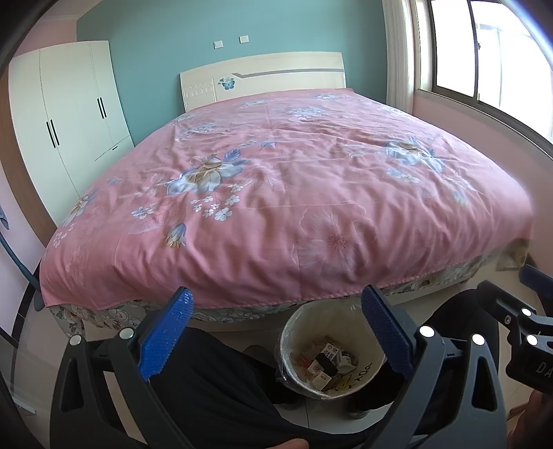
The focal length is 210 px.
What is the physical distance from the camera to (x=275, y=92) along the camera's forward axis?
6.246ft

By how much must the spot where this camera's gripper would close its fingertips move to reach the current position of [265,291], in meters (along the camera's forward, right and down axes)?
(0.231, -0.024, 0.074)

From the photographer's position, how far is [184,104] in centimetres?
194.4

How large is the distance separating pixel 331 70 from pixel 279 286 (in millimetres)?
2375

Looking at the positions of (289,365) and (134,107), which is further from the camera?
(134,107)

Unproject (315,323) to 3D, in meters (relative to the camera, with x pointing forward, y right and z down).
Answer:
(0.563, 0.103, 0.270)

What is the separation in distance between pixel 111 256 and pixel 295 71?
2.31 metres

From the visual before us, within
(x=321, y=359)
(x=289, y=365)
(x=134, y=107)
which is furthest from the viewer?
(x=134, y=107)

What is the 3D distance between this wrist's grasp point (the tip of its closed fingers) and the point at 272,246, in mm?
212

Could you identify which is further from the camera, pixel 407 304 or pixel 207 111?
pixel 207 111

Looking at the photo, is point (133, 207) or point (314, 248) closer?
point (314, 248)

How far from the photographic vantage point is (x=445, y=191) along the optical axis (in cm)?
37.2

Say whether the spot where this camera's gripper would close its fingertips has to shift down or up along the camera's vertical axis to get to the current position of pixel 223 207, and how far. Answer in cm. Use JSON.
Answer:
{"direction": "up", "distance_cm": 7.7}

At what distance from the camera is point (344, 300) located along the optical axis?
482 millimetres

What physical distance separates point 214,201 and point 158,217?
13.3cm

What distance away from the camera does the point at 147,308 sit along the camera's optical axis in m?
0.45

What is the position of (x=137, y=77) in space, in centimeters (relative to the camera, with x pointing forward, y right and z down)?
(157.7, -168.1, -180.1)

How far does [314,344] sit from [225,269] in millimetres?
465

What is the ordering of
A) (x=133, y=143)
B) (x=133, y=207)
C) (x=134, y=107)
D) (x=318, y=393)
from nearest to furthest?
(x=318, y=393) → (x=133, y=207) → (x=134, y=107) → (x=133, y=143)

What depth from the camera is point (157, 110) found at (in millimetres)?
1928

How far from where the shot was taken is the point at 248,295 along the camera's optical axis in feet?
1.20

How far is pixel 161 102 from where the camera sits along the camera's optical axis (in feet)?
6.15

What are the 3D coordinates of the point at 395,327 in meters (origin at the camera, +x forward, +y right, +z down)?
(0.070, 0.048, 0.040)

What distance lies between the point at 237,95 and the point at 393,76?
1716 millimetres

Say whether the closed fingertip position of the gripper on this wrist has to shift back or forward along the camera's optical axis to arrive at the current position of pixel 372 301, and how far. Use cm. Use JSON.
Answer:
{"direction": "back", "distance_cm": 3.5}

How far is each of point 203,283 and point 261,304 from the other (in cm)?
11.7

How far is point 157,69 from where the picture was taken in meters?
1.59
